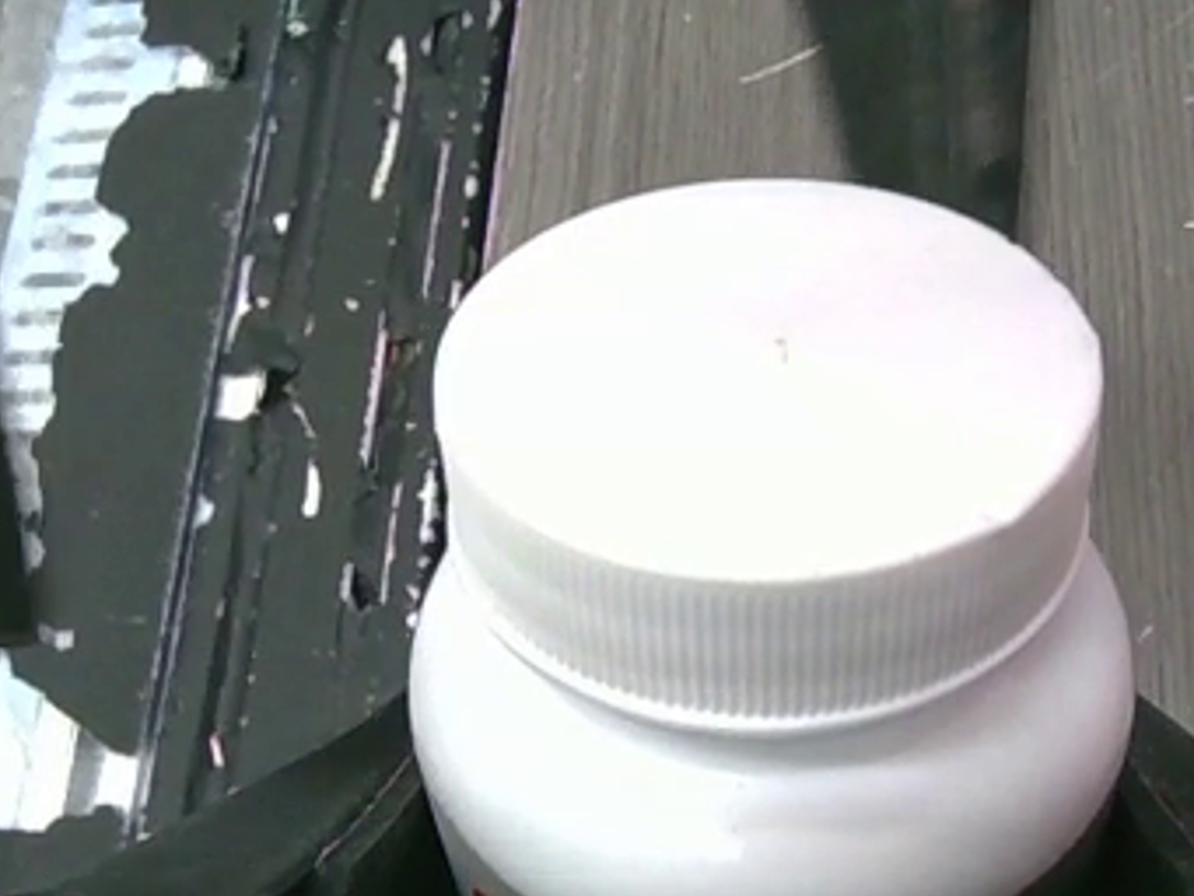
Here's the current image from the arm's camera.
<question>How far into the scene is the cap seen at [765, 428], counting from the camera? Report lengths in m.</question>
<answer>Roughly 0.077 m.</answer>
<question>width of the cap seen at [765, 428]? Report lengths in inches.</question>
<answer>Roughly 1.4 in.</answer>
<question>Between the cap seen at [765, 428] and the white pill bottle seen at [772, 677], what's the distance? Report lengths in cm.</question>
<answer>Roughly 1.4 cm.</answer>
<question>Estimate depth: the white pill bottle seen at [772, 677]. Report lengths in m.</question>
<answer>Roughly 0.075 m.</answer>
